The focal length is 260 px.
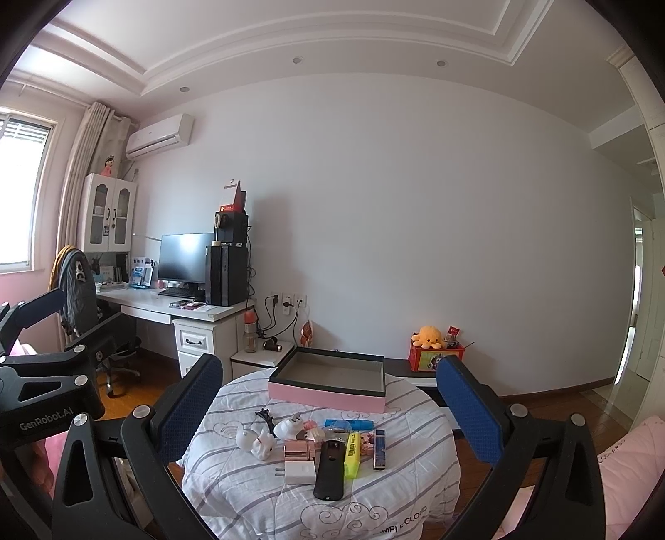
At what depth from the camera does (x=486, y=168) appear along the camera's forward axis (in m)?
1.477

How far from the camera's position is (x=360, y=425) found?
1.555ft

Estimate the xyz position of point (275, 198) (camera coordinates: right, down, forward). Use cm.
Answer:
(-36.9, -60.8, 171.2)

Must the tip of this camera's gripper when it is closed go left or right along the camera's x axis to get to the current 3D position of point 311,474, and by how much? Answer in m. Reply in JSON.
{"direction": "left", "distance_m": 0.026}

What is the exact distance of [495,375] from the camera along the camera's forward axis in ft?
5.145

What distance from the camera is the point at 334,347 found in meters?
1.723

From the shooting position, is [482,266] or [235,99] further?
[235,99]

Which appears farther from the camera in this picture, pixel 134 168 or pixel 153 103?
pixel 134 168

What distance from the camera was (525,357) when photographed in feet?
4.985

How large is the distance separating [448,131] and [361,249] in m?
1.145

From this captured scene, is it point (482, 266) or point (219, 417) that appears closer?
point (219, 417)

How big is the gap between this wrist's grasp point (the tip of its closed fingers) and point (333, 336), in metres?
1.621

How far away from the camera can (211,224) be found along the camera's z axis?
1.801 metres

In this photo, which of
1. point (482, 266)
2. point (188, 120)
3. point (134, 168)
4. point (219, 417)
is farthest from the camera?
point (134, 168)

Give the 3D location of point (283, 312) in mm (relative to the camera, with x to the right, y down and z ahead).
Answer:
(-306, 192, 1743)

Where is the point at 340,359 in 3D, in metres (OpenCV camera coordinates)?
(0.039, 0.234, 0.780)

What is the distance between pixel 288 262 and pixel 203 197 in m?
0.907

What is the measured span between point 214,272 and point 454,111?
6.850 feet

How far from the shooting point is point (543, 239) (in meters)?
1.442

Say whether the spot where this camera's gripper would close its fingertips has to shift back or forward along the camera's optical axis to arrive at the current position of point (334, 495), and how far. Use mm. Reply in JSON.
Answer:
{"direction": "forward", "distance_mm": 154}

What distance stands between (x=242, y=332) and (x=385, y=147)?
158.7 cm

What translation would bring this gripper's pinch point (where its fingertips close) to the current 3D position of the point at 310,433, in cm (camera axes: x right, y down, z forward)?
(-3.4, 24.0, 29.2)

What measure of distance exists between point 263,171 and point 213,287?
36.05 inches

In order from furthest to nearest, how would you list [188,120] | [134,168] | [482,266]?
[134,168] → [188,120] → [482,266]

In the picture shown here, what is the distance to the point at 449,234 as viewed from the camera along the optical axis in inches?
61.52

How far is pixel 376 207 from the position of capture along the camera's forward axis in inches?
63.81

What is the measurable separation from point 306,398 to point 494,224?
5.585 feet
